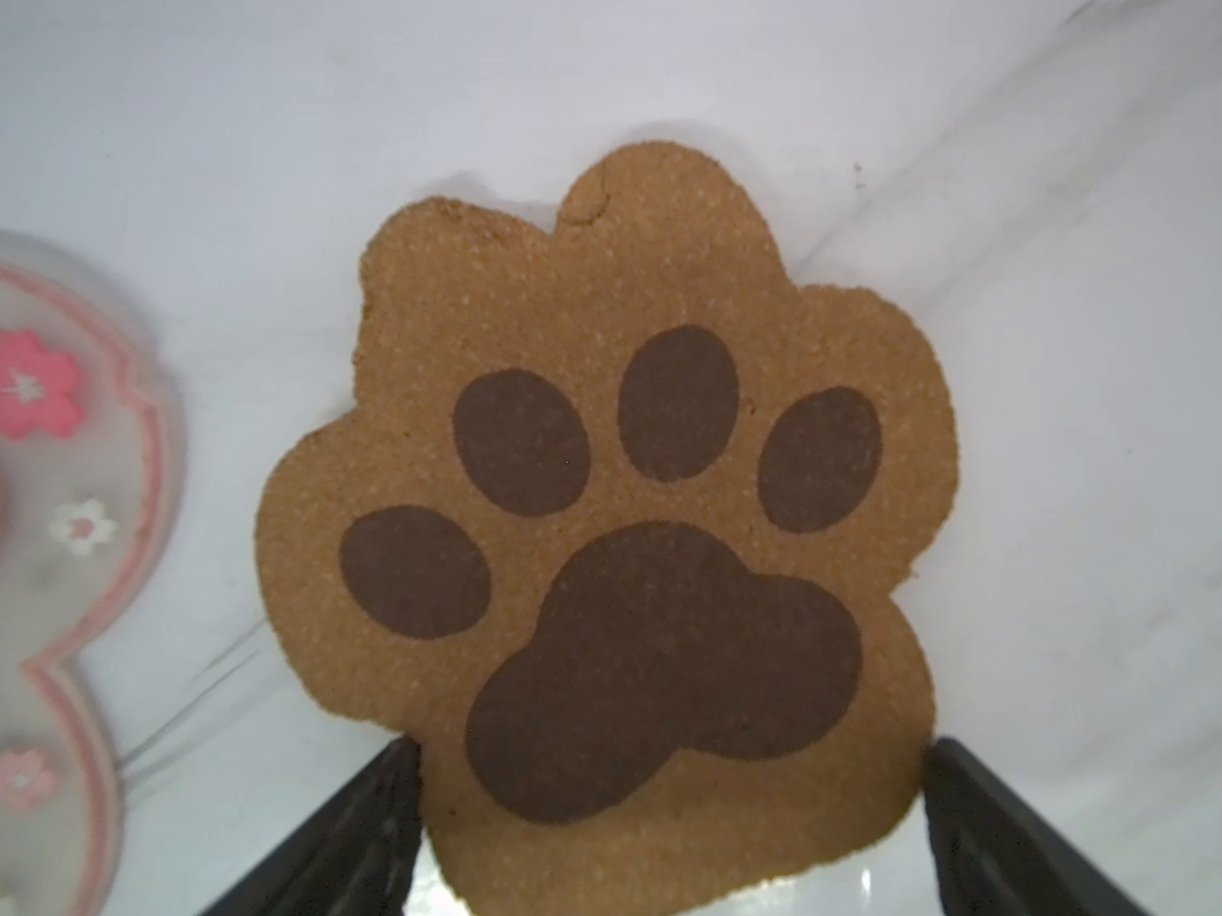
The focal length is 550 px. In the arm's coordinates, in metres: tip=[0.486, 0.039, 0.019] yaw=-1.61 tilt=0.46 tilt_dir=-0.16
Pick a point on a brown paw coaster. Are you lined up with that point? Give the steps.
Brown paw coaster: at (615, 511)
Where the gripper would land: (661, 769)
Gap right in the image ≈ -0.008 m
Gap up in the image ≈ 0.043 m
Image right, in the arm's axes = (cos(yaw), sin(yaw)) = (cos(-1.61), sin(-1.61)) = (-0.039, -0.999)
Image up, in the arm's axes = (-sin(yaw), cos(yaw)) = (0.999, -0.039)
Move = gap right * image right + gap up * image up = -0.008 * (-0.039, -0.999) + 0.043 * (0.999, -0.039) = (0.043, 0.006) m
New position = tip + move = (0.486, 0.039) + (0.043, 0.006) = (0.529, 0.045) m
Distance to move = sqrt(0.043^2 + 0.006^2) = 0.043 m
Lined up (within 0.02 m)? 0.043 >= 0.02, so no
